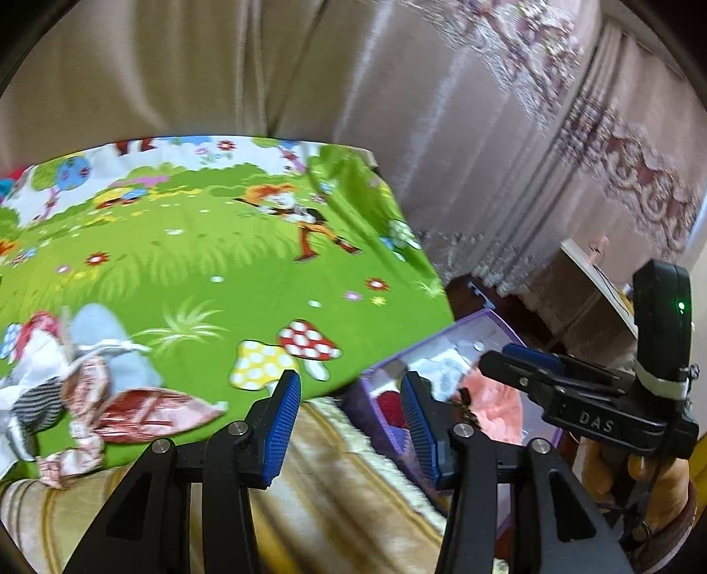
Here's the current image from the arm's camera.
the bright green cartoon-print sheet at pixel (212, 247) vs the striped beige cushion at pixel (309, 477), which is further away
the bright green cartoon-print sheet
Give me the depth of pixel (551, 220). Use m.
roughly 1.219 meters
Depth of pixel (514, 170) from the viewer? Use m.
roughly 0.877 meters
